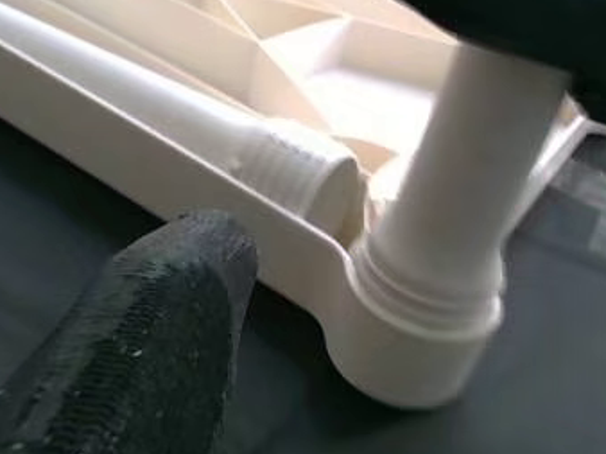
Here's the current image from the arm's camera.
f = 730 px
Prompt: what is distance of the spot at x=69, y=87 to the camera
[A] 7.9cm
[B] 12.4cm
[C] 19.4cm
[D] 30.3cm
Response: D

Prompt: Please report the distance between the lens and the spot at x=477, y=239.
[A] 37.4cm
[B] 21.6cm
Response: B

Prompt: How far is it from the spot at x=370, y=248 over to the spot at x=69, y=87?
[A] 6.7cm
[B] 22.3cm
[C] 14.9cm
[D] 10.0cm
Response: C

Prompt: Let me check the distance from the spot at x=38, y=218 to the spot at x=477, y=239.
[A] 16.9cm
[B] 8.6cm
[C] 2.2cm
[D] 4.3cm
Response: A

